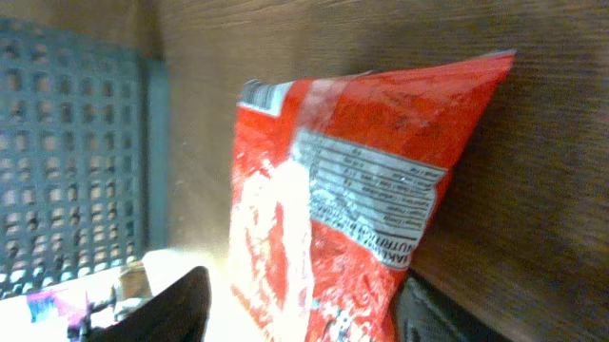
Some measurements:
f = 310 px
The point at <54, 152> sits 398 mm from the camera.
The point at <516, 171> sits 83 mm from the camera.
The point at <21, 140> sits 373 mm from the camera.
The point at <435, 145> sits 72 mm from the camera.
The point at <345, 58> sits 137 mm from the camera.
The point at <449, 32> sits 97 mm from the camera.
